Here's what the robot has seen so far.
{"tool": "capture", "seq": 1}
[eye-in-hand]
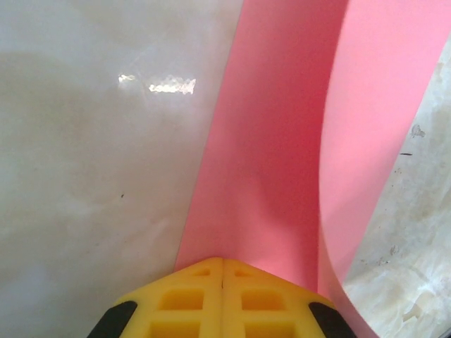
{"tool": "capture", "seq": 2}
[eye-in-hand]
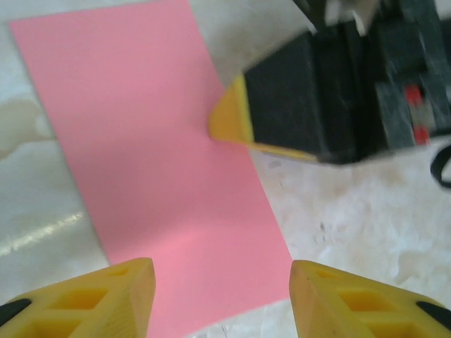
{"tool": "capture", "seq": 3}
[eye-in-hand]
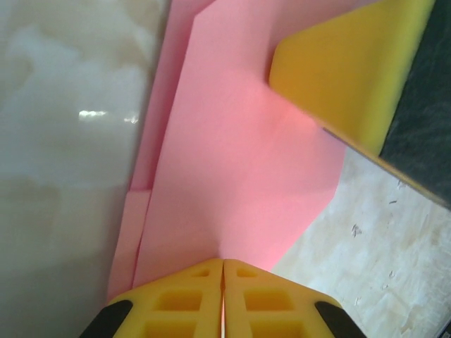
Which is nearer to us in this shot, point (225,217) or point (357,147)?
point (357,147)
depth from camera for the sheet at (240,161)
around 90 millimeters
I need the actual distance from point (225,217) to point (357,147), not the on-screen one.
around 46 millimeters
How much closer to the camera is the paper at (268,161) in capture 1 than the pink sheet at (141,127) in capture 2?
74 millimeters
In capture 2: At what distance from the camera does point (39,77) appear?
around 146 millimeters
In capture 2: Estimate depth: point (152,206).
around 163 millimeters
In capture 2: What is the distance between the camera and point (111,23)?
around 162 millimeters
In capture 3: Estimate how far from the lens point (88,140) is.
around 63 millimeters
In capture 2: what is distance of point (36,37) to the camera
around 147 millimeters
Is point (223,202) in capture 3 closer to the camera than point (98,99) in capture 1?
no
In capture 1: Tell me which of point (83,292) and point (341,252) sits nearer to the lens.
point (83,292)
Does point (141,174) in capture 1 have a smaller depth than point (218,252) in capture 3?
yes
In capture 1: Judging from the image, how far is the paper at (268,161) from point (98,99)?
around 53 millimeters
